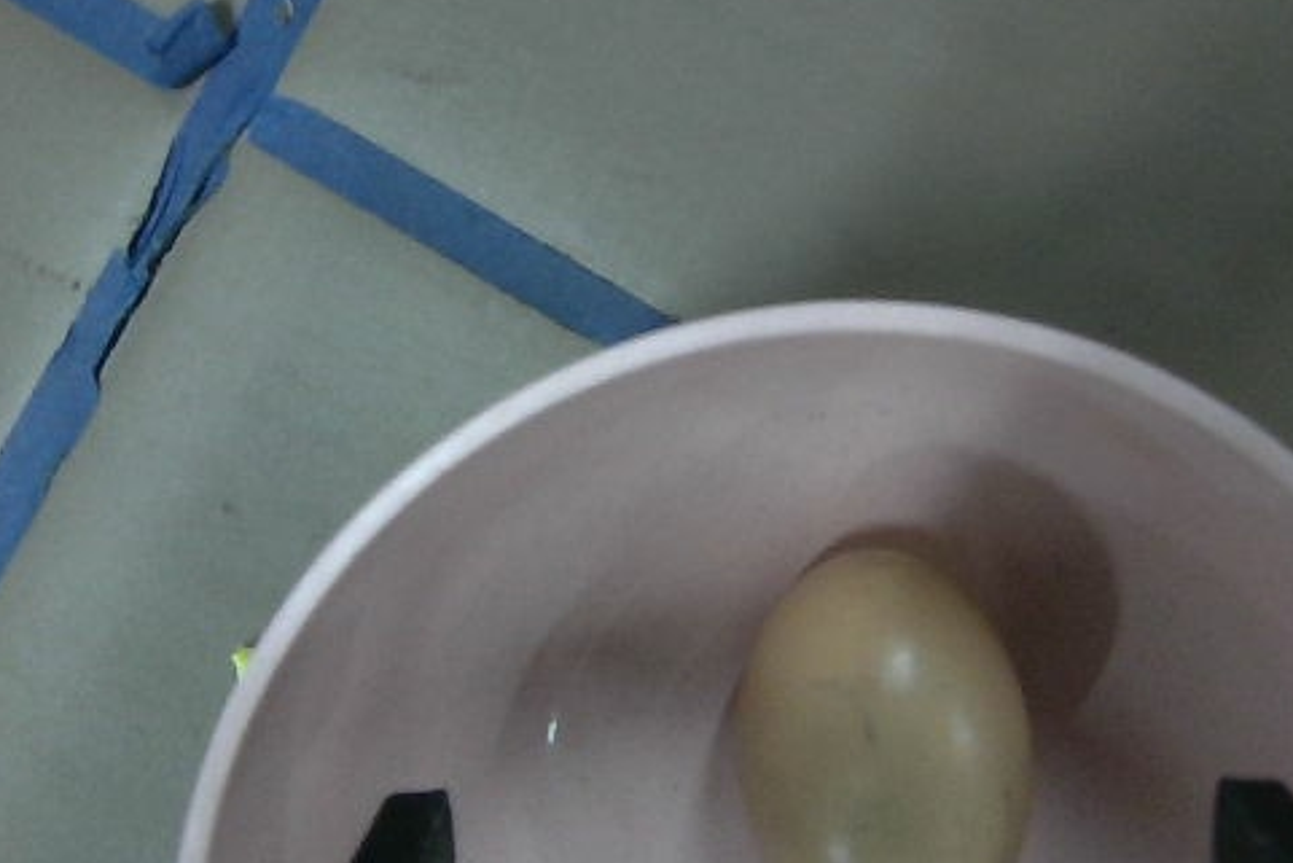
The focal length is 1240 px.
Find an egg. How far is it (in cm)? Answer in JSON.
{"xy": [877, 705], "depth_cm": 16.9}
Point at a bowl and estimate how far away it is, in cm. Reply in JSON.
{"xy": [520, 635], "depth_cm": 18.9}
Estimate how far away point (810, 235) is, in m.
0.20
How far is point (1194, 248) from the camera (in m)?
0.20
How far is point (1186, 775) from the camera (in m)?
0.18
